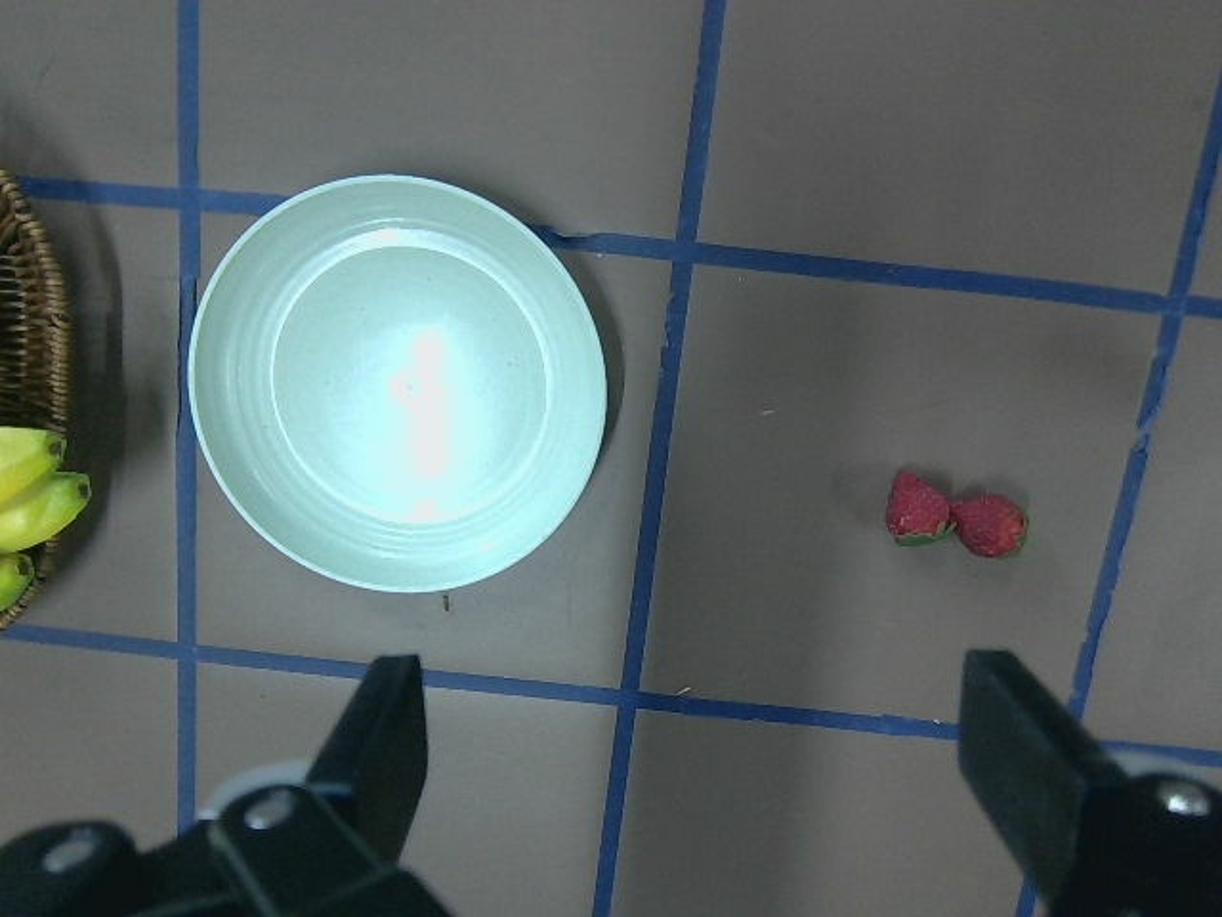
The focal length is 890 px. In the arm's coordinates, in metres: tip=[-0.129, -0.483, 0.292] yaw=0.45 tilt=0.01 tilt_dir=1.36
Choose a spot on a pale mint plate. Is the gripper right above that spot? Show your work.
Pale mint plate: at (396, 377)
Where the gripper would land: (660, 416)
Gap right in the image ~ -0.130 m
Gap up in the image ~ 0.023 m
Image right, in the arm's axes = (cos(yaw), sin(yaw)) = (cos(0.45), sin(0.45)) = (0.900, 0.435)
Image up, in the arm's axes = (-sin(yaw), cos(yaw)) = (-0.435, 0.900)
Move = gap right * image right + gap up * image up = -0.130 * (0.900, 0.435) + 0.023 * (-0.435, 0.900) = (-0.127, -0.036) m
New position = tip + move = (-0.129, -0.483) + (-0.127, -0.036) = (-0.256, -0.519) m
Length of the move = sqrt((-0.127)**2 + (-0.036)**2) = 0.132 m
Lined up (within 0.02 m)? 0.132 >= 0.02, so no
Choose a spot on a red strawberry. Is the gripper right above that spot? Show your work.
Red strawberry: at (919, 507)
Where the gripper would land: (660, 416)
Gap right in the image ~ 0.124 m
Gap up in the image ~ -0.042 m
Image right, in the arm's axes = (cos(yaw), sin(yaw)) = (cos(0.45), sin(0.45)) = (0.900, 0.435)
Image up, in the arm's axes = (-sin(yaw), cos(yaw)) = (-0.435, 0.900)
Move = gap right * image right + gap up * image up = 0.124 * (0.900, 0.435) + (-0.042) * (-0.435, 0.900) = (0.130, 0.016) m
New position = tip + move = (-0.129, -0.483) + (0.130, 0.016) = (0.001, -0.467) m
Length of the move = sqrt(0.130**2 + 0.016**2) = 0.131 m
Lined up (within 0.02 m)? 0.131 >= 0.02, so no
